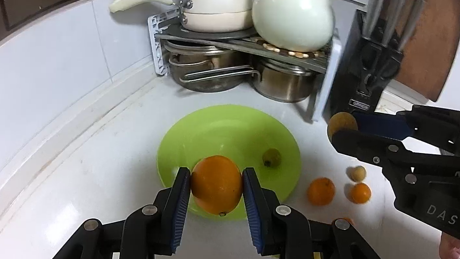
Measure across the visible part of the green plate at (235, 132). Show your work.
Physical span ≈ 22.5 cm
Edges: (161, 141), (300, 158)
Span in the image = √((300 − 161)² + (158 − 141)²) = 140 px
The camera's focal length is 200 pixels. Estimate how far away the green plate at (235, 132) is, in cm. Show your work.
Distance from the camera = focal length × physical span ÷ span in the image = 200 × 22.5 ÷ 140 = 32.1 cm
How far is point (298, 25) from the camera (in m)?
0.272
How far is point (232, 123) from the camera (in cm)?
36.9
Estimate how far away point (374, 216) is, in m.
0.214
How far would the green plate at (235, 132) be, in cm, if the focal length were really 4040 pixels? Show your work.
Distance from the camera = focal length × physical span ÷ span in the image = 4040 × 22.5 ÷ 140 = 649.3 cm
